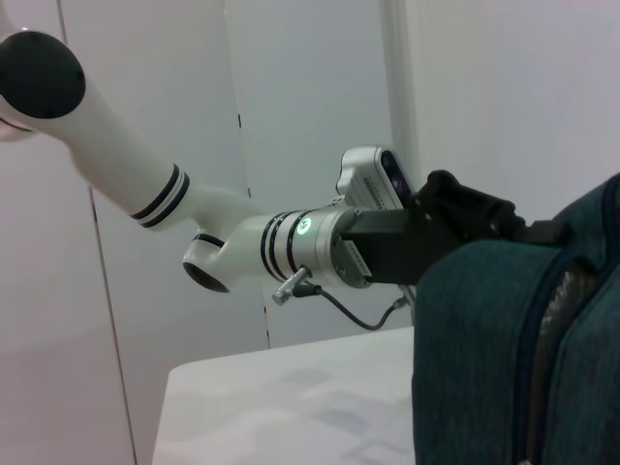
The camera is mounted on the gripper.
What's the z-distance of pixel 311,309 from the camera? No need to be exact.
1.6 m
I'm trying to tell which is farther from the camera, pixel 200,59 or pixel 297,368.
Pixel 200,59
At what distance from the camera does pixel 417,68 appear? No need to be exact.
1.2 m
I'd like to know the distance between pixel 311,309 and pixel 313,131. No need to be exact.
0.5 m
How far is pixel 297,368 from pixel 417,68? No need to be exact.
0.7 m
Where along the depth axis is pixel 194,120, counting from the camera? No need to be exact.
1.5 m
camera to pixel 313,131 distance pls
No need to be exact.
1.4 m
